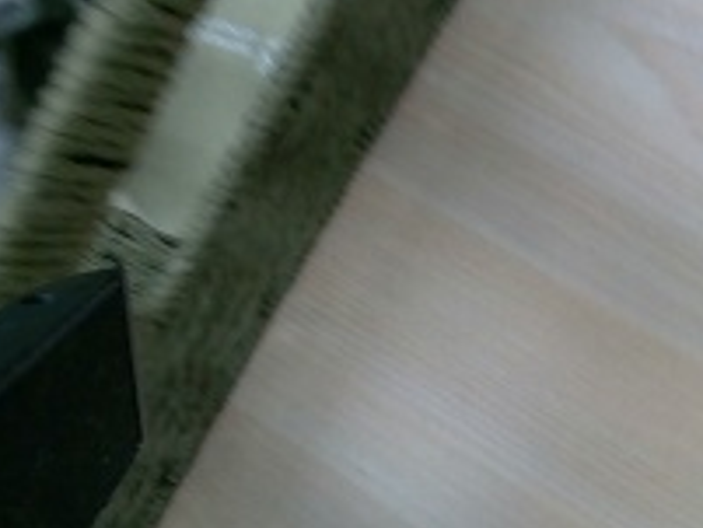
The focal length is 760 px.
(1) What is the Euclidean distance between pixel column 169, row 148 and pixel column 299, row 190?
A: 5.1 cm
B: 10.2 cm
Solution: A
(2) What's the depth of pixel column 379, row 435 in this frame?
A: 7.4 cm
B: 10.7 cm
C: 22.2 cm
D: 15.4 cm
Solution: C
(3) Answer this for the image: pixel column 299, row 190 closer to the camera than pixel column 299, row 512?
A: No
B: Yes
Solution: B
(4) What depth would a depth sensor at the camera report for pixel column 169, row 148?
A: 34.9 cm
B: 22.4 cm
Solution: B
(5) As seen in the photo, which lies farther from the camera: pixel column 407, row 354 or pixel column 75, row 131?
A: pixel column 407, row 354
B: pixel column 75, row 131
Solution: A
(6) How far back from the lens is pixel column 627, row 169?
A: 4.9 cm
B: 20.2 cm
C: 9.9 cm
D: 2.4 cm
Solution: B
